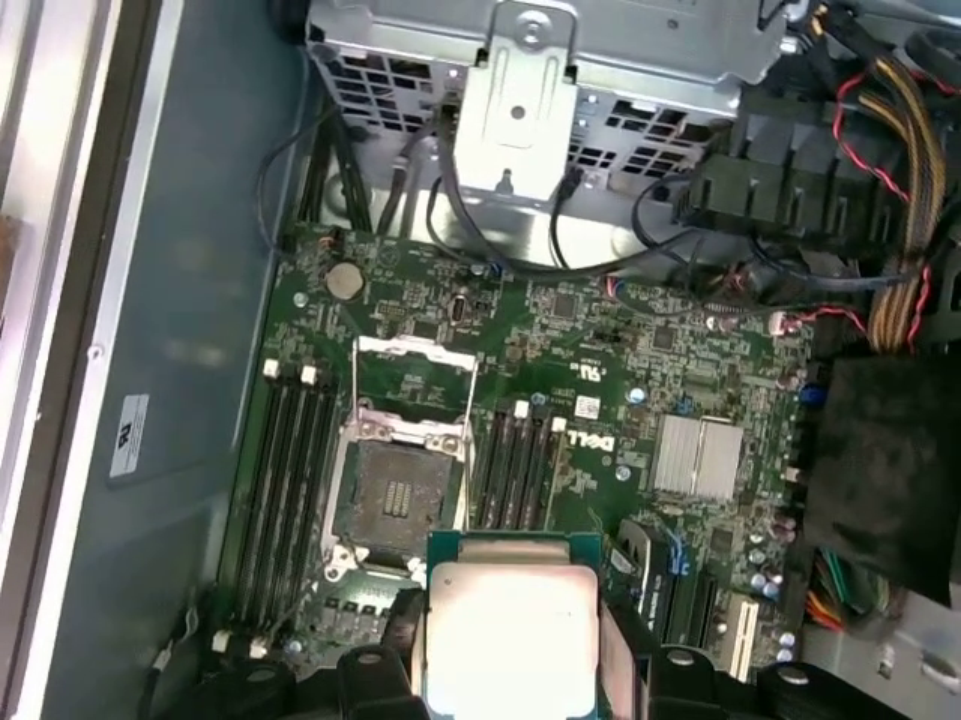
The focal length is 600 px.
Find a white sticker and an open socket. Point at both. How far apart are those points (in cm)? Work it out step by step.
White sticker: at (129, 435), depth ≈ 22.2 cm
Open socket: at (394, 486), depth ≈ 32.9 cm
Offset across the image ≈ 9.3 cm
Depth offset = 32.9 − 22.2 = 10.7 cm
Straight-line distance = √(offset across the image² + depth offset²) = √(9.3² + 10.7²) = 14.2 cm
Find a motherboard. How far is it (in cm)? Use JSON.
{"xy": [601, 338], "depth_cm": 33.3}
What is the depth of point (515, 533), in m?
0.16
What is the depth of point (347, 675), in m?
0.10
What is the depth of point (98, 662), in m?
0.23
